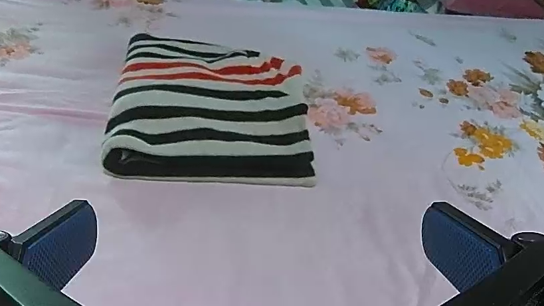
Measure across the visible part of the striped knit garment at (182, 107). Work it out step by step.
Physical span ≈ 21.5 cm
Endpoints: (112, 104), (306, 114)
Span in pixels = √((306 - 112)² + (114 - 104)²) = 194 px
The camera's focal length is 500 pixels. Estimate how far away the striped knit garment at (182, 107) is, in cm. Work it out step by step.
Distance from the camera = focal length · physical span / span in pixels = 500 · 21.5 / 194 = 55.4 cm
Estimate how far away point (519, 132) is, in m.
0.64
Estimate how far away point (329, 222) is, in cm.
45.9
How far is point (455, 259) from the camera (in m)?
0.12
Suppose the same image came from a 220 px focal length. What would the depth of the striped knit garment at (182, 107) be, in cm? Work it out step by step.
Distance from the camera = focal length · physical span / span in pixels = 220 · 21.5 / 194 = 24.4 cm
